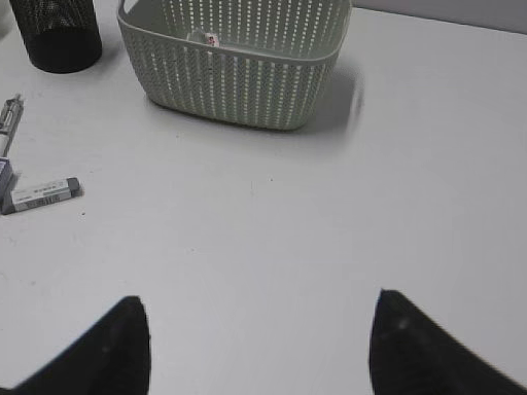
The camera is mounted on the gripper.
Is the basket @ (235,62) at a distance of less than 10 cm from the tips of the gripper fingers?
A: Yes
B: No
B

